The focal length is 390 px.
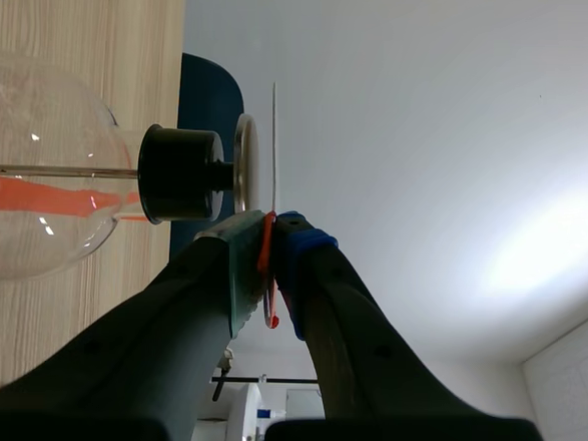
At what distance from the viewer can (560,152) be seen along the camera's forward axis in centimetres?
114.6

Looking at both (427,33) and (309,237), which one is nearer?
(309,237)

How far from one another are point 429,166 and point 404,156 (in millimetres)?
94

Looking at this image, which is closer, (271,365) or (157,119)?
(157,119)

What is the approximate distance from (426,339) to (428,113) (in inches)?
61.21

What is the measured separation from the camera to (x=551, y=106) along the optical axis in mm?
1031

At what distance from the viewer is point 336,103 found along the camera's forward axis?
3.484ft

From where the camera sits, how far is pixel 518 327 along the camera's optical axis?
6.718 feet

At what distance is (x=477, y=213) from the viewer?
1376mm

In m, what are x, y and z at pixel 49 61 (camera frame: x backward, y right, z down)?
(-0.275, -0.171, -0.111)

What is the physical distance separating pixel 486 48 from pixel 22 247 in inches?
41.34

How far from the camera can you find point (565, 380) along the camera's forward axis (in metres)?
2.069

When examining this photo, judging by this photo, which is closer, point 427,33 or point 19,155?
point 19,155

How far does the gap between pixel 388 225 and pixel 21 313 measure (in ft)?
4.275

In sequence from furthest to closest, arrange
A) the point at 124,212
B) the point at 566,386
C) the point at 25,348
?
the point at 566,386
the point at 25,348
the point at 124,212

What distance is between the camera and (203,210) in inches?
5.97

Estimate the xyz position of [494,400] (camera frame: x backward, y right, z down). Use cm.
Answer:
(-233.5, 121.9, 109.5)

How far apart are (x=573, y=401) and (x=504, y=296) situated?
31.38 inches

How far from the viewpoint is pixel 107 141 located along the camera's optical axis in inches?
5.52

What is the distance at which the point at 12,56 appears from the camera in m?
0.242

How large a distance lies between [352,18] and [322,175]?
506 millimetres

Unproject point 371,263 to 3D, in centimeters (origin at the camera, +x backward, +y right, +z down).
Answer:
(-165.1, 32.6, 17.9)

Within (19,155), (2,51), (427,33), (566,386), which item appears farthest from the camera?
(566,386)
